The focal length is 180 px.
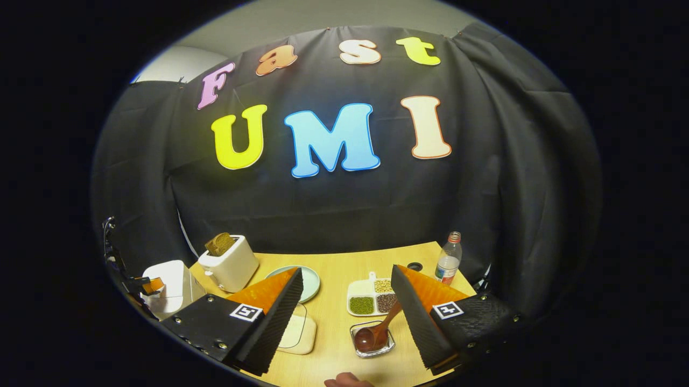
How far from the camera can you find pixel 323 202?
68.9 centimetres

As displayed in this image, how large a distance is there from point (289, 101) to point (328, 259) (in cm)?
75.4

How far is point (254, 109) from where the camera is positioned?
59.8 centimetres

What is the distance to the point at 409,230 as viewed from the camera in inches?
26.95

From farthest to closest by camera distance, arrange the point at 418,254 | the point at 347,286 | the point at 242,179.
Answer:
the point at 242,179
the point at 418,254
the point at 347,286

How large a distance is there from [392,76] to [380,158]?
434mm

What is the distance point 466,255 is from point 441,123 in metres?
0.680

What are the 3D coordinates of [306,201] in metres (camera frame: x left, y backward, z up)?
(0.162, -0.693, -0.020)

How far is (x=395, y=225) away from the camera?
68.4cm

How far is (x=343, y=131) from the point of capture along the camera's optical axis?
61.9cm

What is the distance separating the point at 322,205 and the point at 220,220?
1.869 ft

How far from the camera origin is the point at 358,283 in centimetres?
46.9

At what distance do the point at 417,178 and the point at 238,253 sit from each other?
2.426ft

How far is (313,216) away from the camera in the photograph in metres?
0.708

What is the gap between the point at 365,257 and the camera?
61.0 centimetres

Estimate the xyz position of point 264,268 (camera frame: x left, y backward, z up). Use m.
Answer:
(0.327, -0.586, -0.328)

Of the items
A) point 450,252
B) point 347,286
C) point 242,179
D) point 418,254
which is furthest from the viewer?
point 242,179

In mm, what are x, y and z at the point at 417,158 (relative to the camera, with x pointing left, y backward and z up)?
(-279, -612, 168)

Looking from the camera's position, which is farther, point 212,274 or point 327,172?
point 327,172

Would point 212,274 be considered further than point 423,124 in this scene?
No

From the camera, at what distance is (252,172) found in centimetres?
67.1

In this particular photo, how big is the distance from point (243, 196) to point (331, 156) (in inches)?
18.05

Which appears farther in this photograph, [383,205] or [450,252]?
[383,205]
